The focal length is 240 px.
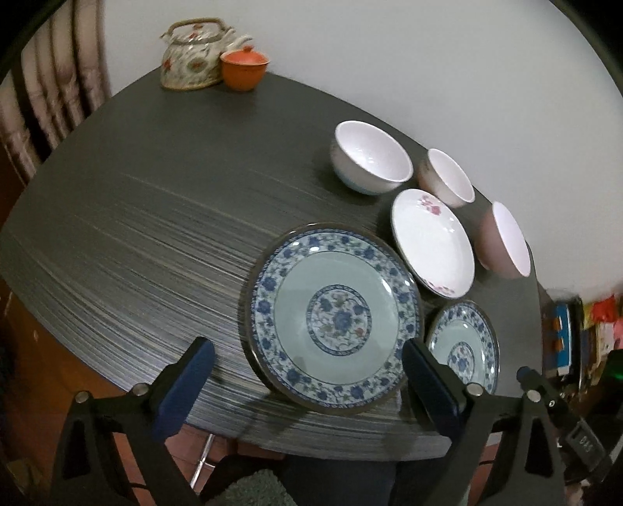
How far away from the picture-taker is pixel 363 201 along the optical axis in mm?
328

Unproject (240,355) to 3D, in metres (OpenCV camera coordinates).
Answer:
(-0.062, 0.082, 0.204)

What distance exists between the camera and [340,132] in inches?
11.78

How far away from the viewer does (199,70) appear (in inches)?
12.59

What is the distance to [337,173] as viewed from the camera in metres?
0.30

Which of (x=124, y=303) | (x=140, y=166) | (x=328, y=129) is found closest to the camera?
(x=124, y=303)

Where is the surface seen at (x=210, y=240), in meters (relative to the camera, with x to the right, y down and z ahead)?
(-0.104, -0.025, 0.241)

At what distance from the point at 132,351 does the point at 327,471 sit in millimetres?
251

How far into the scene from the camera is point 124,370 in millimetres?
161

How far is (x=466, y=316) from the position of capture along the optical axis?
0.966 ft

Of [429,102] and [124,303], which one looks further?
[429,102]

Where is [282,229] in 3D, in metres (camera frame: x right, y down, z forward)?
(-0.029, -0.039, 0.268)

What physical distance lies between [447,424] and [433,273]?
278 mm

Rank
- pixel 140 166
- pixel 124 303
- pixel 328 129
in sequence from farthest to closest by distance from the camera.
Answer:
pixel 328 129 → pixel 140 166 → pixel 124 303

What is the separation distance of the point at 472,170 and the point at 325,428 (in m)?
0.65

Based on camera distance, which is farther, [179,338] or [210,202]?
[210,202]

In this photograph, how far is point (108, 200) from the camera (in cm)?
22.1

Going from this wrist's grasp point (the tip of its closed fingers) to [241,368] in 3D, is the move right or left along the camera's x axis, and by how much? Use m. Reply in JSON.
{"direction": "left", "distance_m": 0.061}

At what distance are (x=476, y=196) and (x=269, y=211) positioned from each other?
0.54m

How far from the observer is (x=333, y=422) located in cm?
20.4

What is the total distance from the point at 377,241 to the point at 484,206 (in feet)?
1.54

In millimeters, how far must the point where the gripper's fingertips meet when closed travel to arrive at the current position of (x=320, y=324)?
102

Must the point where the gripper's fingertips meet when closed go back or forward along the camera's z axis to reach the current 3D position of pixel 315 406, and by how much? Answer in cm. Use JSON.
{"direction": "forward", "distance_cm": 5.3}

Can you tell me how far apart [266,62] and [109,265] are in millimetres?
419

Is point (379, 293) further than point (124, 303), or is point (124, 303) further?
point (379, 293)

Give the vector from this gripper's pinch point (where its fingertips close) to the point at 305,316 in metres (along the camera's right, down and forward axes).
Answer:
(-0.003, 0.015, 0.097)

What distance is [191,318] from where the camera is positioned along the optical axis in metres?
0.20
